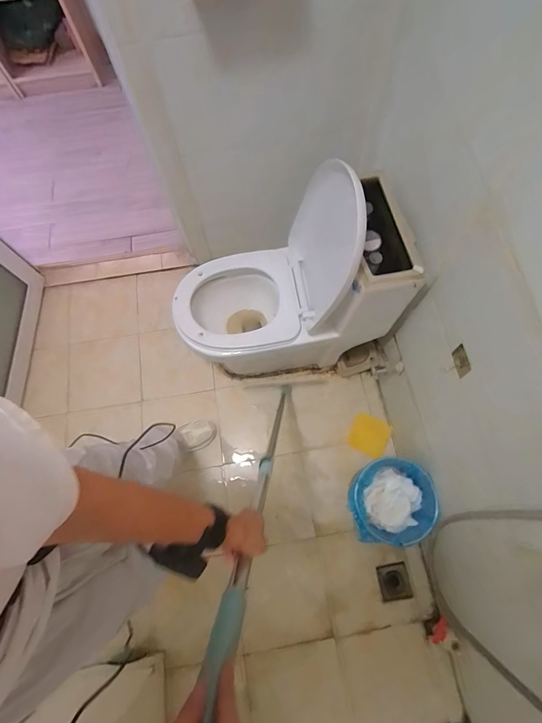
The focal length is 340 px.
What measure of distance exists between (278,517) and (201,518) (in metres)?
0.923

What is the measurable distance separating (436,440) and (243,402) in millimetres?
729

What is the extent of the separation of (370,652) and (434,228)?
138.9 centimetres

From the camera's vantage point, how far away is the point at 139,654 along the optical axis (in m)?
1.061

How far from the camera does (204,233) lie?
1675 millimetres

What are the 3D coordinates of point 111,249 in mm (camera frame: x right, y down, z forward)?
(-780, -547, 1683)

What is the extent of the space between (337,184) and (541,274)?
0.703 meters

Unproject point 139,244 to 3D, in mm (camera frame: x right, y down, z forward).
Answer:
(-649, -576, 1698)

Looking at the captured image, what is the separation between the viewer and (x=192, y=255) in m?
1.595

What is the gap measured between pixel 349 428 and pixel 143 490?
1.057 m

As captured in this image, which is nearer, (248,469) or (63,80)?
(248,469)

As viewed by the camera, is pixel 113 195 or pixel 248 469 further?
pixel 113 195

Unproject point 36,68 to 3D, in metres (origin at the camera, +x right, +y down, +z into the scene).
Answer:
(-1.347, -1.684, 1.978)

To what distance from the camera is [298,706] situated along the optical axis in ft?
3.437

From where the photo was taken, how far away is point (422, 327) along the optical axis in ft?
4.285

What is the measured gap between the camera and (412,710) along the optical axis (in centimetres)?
102.5

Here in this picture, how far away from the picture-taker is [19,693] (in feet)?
1.312

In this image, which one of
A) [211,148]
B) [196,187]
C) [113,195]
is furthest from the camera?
[113,195]

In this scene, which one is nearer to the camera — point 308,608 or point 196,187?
point 308,608

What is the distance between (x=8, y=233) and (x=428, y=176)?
6.161 ft

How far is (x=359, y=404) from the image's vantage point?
1.336 m

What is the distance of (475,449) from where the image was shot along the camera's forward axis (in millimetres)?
1145

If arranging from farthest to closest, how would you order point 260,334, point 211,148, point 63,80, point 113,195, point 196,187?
point 63,80 > point 113,195 > point 196,187 > point 211,148 > point 260,334
